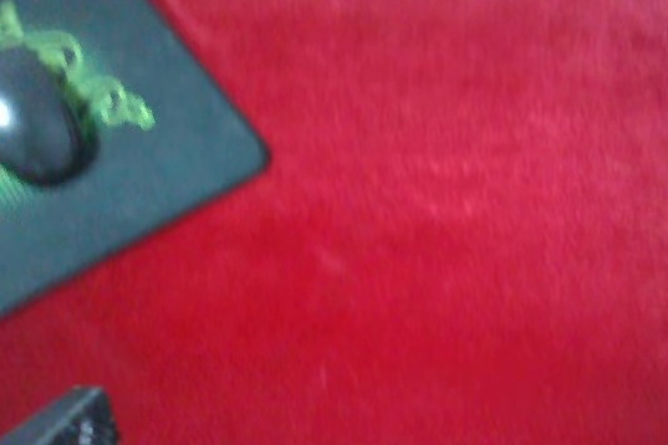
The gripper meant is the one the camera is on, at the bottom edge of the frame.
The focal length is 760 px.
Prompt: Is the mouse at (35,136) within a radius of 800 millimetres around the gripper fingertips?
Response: yes

